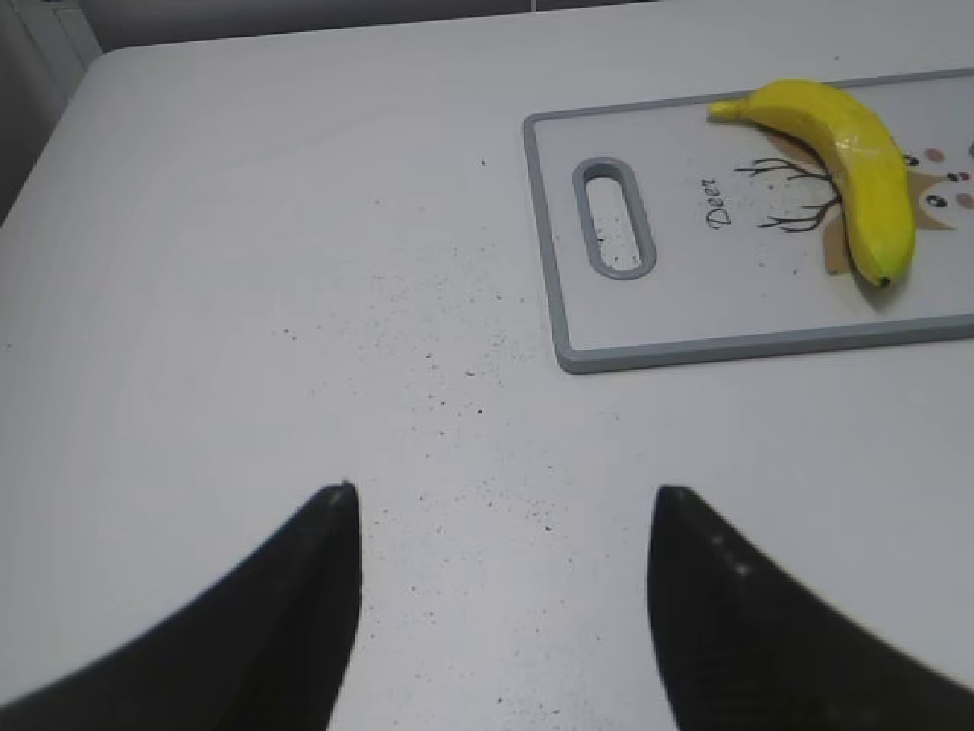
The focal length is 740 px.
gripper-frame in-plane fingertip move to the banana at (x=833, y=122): right by 8.1 in, up by 1.4 in
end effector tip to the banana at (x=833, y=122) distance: 17.1 in
